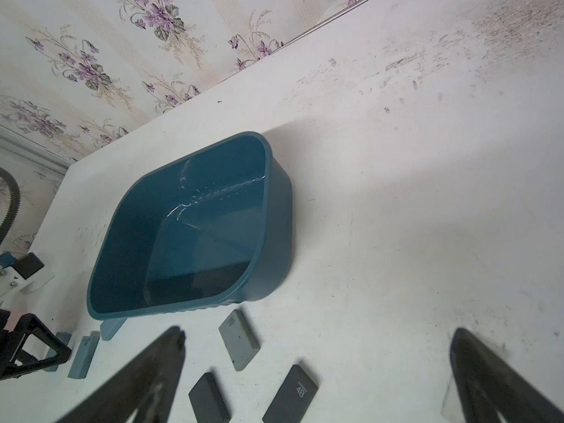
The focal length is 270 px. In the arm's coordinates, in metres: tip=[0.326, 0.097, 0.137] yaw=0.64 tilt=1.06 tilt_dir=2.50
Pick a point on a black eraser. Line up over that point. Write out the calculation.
Black eraser: at (284, 414)
Spot straight below the gripper: (396, 352)
Offset right in the picture ≈ -0.091 m
Offset up in the picture ≈ -0.040 m
Picture right, in the arm's axes = (cos(yaw), sin(yaw)) = (cos(0.64), sin(0.64)) = (0.802, 0.597)
Picture up, in the arm's axes = (-sin(yaw), cos(yaw)) = (-0.597, 0.802)
Move = offset right × picture right + offset up × picture up = -0.091 × (0.802, 0.597) + (-0.040) × (-0.597, 0.802) = (-0.049, -0.086) m
Goal = tip + move = (0.326, 0.097) + (-0.049, -0.086) = (0.277, 0.011) m
Distance to move = √((-0.049)² + (-0.086)²) = 0.099 m
Lined up before moving (within 0.02 m)? 0.099 ≥ 0.02, so no
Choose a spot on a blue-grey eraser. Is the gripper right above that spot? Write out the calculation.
Blue-grey eraser: at (81, 364)
Spot straight below the gripper: (396, 352)
Offset right in the picture ≈ -0.397 m
Offset up in the picture ≈ -0.015 m
Picture right, in the arm's axes = (cos(yaw), sin(yaw)) = (cos(0.64), sin(0.64)) = (0.802, 0.597)
Picture up, in the arm's axes = (-sin(yaw), cos(yaw)) = (-0.597, 0.802)
Move = offset right × picture right + offset up × picture up = -0.397 × (0.802, 0.597) + (-0.015) × (-0.597, 0.802) = (-0.309, -0.249) m
Goal = tip + move = (0.326, 0.097) + (-0.309, -0.249) = (0.017, -0.152) m
Distance to move = √((-0.309)² + (-0.249)²) = 0.397 m
Lined up (within 0.02 m)? 0.397 ≥ 0.02, so no
